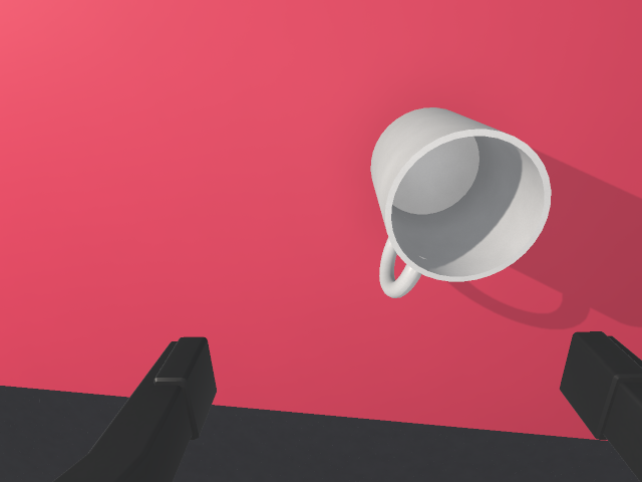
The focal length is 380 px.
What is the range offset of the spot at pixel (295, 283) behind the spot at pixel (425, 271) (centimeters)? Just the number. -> 11.8
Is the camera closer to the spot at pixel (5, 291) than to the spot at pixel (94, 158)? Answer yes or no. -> no
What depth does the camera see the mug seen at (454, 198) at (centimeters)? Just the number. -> 27.3
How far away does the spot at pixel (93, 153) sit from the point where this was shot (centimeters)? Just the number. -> 27.6
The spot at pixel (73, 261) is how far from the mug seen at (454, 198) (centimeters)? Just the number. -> 30.8
